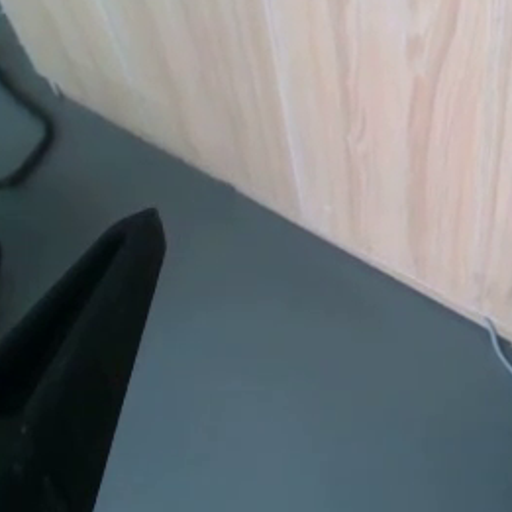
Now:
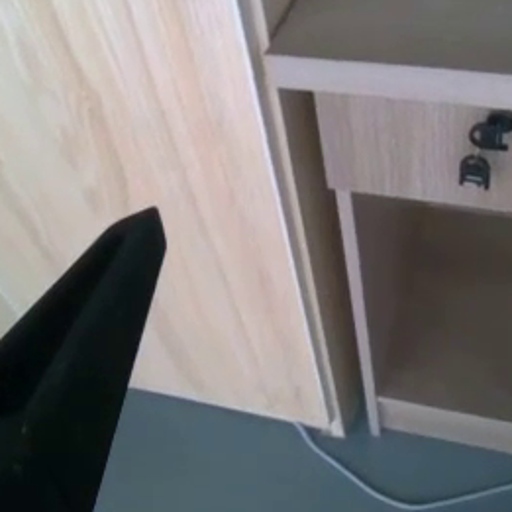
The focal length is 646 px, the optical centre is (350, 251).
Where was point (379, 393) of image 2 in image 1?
out of view
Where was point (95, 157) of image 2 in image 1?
[436, 3]
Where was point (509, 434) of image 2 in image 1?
out of view
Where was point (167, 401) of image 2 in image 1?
[377, 276]
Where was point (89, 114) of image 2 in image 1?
out of view
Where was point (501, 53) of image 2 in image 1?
out of view
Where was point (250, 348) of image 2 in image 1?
[488, 231]
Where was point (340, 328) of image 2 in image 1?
out of view
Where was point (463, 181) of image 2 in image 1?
out of view
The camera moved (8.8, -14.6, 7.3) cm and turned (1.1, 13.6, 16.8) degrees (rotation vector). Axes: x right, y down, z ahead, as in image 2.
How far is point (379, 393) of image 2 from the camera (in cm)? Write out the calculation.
Same point in image 1: out of view, so can't triangulate
Depth by eye ≈ 86.8 cm
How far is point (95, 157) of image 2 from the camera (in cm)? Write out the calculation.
Same point in image 1: (436, 3)
Lens distortion: small
Corrected for the turn = (436, 3) rotated by (-1.1, -13.6, -16.8) degrees = (210, 23)
Parallax in y = 23 − 157 = -134 px
Pixels from centre = 23 − 251 = -228 px
Depth = (focal length × move down − pixels from centre × move ahead) / parallax = (646 × (-14.6) − (-228) × 7.3) / (-134) = (-9431.6 − (-1664.4)) / (-134) = -7767.2 / (-134) = 58.0 cm
